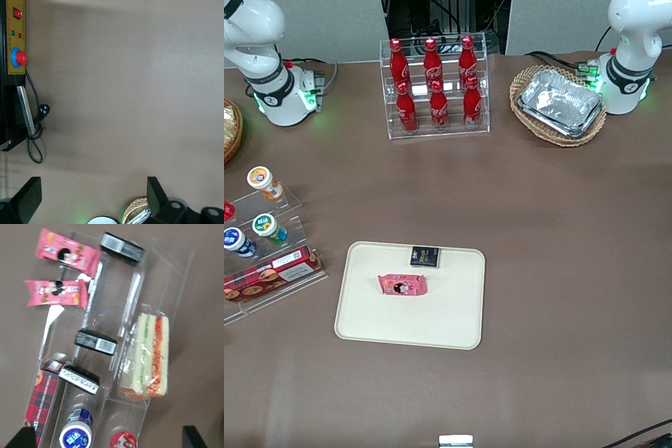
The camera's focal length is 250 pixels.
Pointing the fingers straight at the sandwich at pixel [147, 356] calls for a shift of 4 centimetres right and 1 centimetre up.
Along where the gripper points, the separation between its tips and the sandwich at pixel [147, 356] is 22 centimetres.
